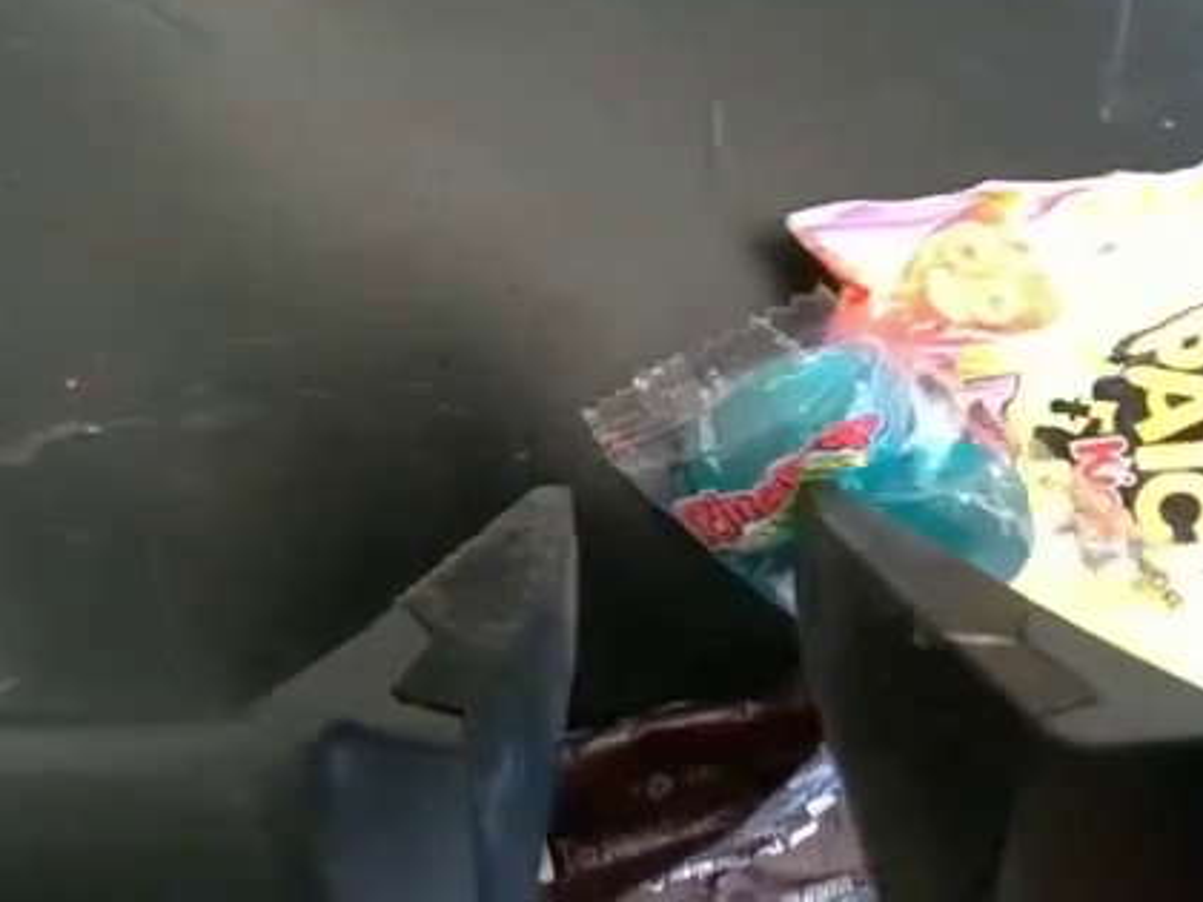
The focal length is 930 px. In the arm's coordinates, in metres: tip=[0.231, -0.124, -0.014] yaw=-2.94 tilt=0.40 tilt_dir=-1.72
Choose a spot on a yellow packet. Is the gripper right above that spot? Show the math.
Yellow packet: pixel (1192, 416)
Going straight down, the gripper lands at: (679, 543)
Offset right in the picture ≈ 0.056 m
Offset up in the picture ≈ 0.015 m
Picture right, in the arm's axes = (cos(yaw), sin(yaw)) = (cos(-2.94), sin(-2.94)) = (-0.980, -0.200)
Picture up, in the arm's axes = (-sin(yaw), cos(yaw)) = (0.200, -0.980)
Move = offset right · picture right + offset up · picture up = 0.056 · (-0.980, -0.200) + 0.015 · (0.200, -0.980) = (-0.052, -0.026) m
New position = tip + move = (0.231, -0.124) + (-0.052, -0.026) = (0.179, -0.150) m
Distance to move = √((-0.052)² + (-0.026)²) = 0.058 m
Lined up (within 0.02 m)? 0.058 ≥ 0.02, so no
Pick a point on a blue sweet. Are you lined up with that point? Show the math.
Blue sweet: pixel (840, 456)
Going straight down, the gripper lands at: (679, 543)
Offset right in the picture ≈ 0.014 m
Offset up in the picture ≈ 0.010 m
Picture right, in the arm's axes = (cos(yaw), sin(yaw)) = (cos(-2.94), sin(-2.94)) = (-0.980, -0.200)
Picture up, in the arm's axes = (-sin(yaw), cos(yaw)) = (0.200, -0.980)
Move = offset right · picture right + offset up · picture up = 0.014 · (-0.980, -0.200) + 0.010 · (0.200, -0.980) = (-0.012, -0.013) m
New position = tip + move = (0.231, -0.124) + (-0.012, -0.013) = (0.219, -0.137) m
Distance to move = √((-0.012)² + (-0.013)²) = 0.018 m
Lined up (within 0.02 m)? 0.018 < 0.02, so yes
